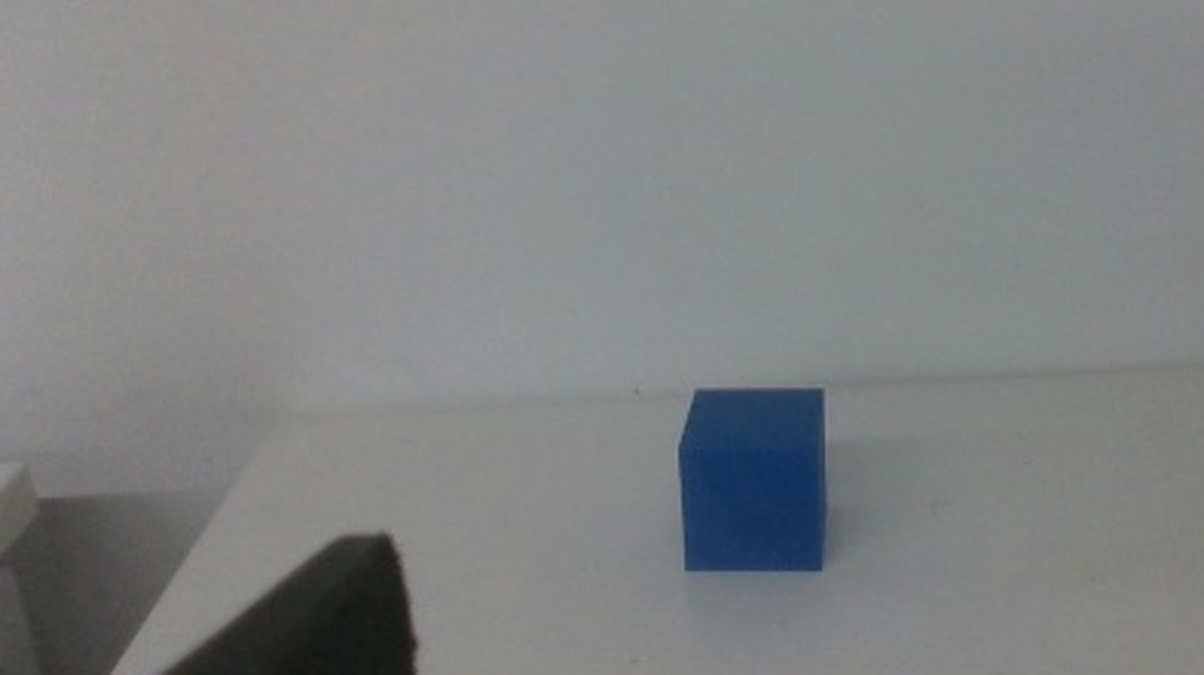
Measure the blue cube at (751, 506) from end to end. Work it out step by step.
Actual size ≈ 6.7 cm
Edges: (751, 392), (751, 569)
Size in the image = 569 − 392 = 177 px
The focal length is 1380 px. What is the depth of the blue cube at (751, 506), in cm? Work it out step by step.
Distance from the camera = focal length × actual size / size in the image = 1380 × 6.7 / 177 = 52.2 cm
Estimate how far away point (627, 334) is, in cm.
66.1
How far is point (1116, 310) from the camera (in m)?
0.665
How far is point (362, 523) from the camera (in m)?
0.569
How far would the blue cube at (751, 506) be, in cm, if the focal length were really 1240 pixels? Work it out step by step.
Distance from the camera = focal length × actual size / size in the image = 1240 × 6.7 / 177 = 46.9 cm
